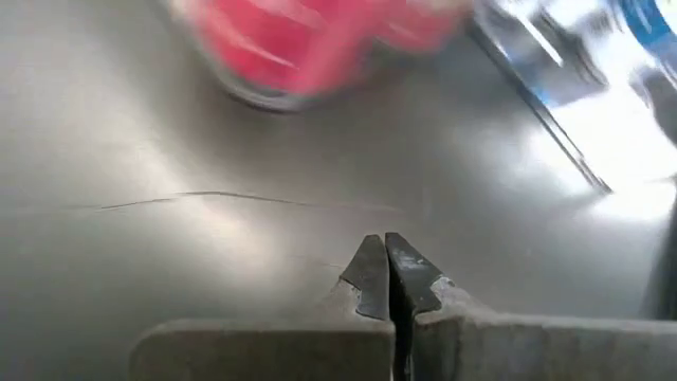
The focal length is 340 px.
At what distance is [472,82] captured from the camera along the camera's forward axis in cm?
21.4

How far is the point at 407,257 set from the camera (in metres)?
0.086

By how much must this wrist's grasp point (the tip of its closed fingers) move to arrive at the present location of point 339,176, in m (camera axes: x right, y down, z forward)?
(-0.012, -0.025, 0.044)

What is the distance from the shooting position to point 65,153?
4.39 inches

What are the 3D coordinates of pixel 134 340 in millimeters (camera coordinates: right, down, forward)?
(-65, 46, 105)

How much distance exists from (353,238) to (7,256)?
0.370 ft

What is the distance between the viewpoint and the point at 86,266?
105mm

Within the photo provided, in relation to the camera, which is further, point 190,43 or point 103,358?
point 190,43

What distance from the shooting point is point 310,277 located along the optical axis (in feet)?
0.439

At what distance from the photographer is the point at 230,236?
0.126m

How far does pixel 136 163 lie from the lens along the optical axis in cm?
12.0

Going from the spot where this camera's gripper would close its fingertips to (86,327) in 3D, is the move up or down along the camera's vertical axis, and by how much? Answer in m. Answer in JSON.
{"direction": "down", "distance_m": 0.022}

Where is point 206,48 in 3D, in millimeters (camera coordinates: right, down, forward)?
(-57, -61, 144)

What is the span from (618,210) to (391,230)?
19.2 centimetres

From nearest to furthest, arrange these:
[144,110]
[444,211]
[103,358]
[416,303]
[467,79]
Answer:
1. [416,303]
2. [103,358]
3. [144,110]
4. [444,211]
5. [467,79]

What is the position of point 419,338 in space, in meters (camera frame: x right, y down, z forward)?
(0.015, 0.028, 0.065)

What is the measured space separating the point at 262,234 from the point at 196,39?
0.286 ft

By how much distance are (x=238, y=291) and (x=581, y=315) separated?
188 millimetres

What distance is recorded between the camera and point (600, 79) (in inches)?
10.92

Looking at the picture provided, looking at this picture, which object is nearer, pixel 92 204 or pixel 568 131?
pixel 92 204

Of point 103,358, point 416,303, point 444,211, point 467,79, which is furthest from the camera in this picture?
point 467,79

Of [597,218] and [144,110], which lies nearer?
[144,110]

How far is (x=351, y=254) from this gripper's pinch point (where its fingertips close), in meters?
0.037

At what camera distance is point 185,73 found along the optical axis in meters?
0.137

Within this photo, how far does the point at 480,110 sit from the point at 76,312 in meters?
0.214

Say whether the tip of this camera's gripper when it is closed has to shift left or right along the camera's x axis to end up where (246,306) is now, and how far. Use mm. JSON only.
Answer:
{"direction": "left", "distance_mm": 44}

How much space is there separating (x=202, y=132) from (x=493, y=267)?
0.498 ft
